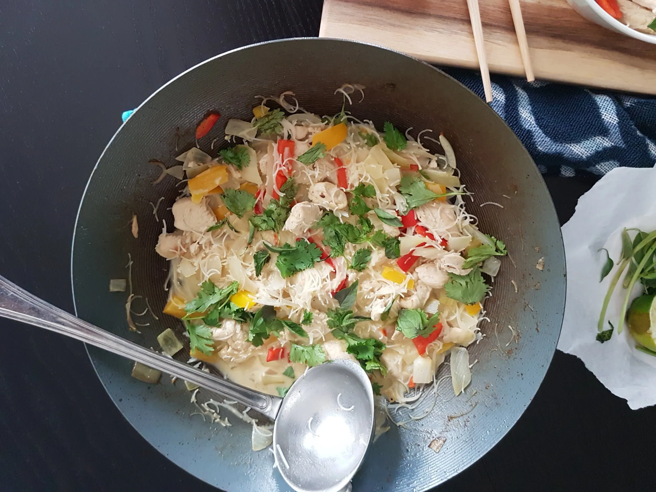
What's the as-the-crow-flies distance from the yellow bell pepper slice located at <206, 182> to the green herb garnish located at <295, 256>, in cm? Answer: 7.7
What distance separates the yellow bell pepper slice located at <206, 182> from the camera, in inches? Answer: 14.4
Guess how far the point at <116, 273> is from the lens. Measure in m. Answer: 0.348
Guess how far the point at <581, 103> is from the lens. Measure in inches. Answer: 14.3
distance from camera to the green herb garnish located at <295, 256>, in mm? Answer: 366
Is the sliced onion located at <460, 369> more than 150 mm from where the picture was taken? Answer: Yep
